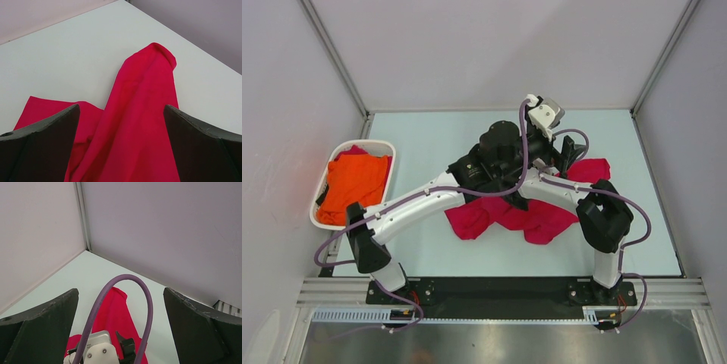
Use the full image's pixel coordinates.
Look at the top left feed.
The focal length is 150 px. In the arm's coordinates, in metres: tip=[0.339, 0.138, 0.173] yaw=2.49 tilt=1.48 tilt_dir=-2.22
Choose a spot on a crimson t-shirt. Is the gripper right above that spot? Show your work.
Crimson t-shirt: pixel (140, 125)
Going straight down, the gripper lands at: (120, 144)
Error right in the image ≈ 0.037 m
Error up in the image ≈ 0.036 m
Image right, in the arm's axes = (cos(yaw), sin(yaw)) = (cos(2.49), sin(2.49)) = (-0.795, 0.606)
Image up, in the arm's axes = (-sin(yaw), cos(yaw)) = (-0.606, -0.795)
Move = error right × image right + error up × image up = 0.037 × (-0.795, 0.606) + 0.036 × (-0.606, -0.795) = (-0.051, -0.006) m
Goal = tip + move = (0.339, 0.138) + (-0.051, -0.006) = (0.288, 0.132) m
Length of the move = √((-0.051)² + (-0.006)²) = 0.051 m
Lined up (within 0.02 m)? 0.051 ≥ 0.02, so no
